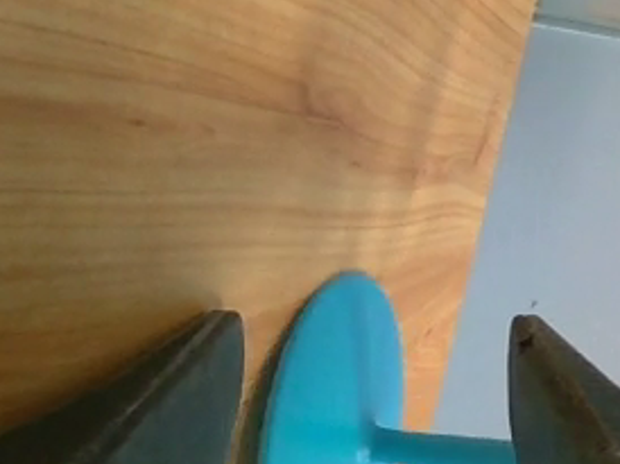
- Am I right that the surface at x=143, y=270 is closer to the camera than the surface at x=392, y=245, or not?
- yes
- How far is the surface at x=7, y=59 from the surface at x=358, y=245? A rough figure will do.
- 12 cm
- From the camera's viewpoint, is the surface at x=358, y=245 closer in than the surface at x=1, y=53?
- no
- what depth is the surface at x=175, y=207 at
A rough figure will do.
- 13 cm
